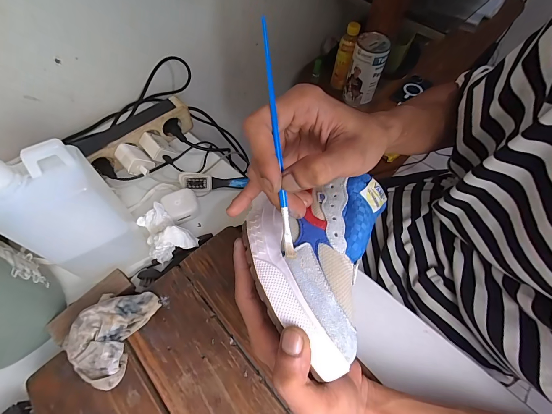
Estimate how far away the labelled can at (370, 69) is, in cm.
78.5
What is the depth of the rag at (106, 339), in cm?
31.7
